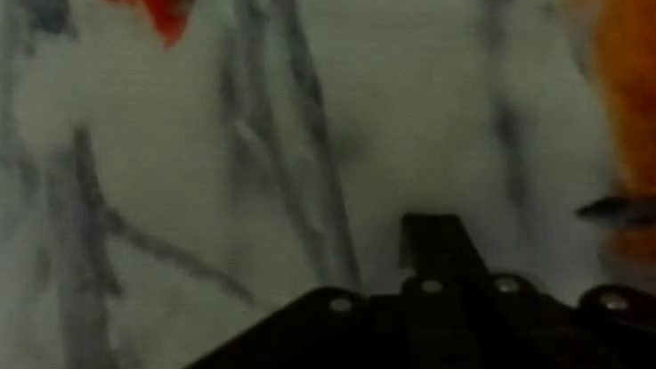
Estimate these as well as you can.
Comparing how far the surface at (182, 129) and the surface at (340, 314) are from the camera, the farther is the surface at (182, 129).
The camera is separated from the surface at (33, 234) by 7.1 inches.
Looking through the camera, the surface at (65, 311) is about 7.1 inches away.
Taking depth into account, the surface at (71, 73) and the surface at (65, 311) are 2.6 inches apart.
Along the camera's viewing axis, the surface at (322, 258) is 7.5 inches out.
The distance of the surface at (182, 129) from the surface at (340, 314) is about 3.5 inches.
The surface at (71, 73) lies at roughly 7.1 inches from the camera.
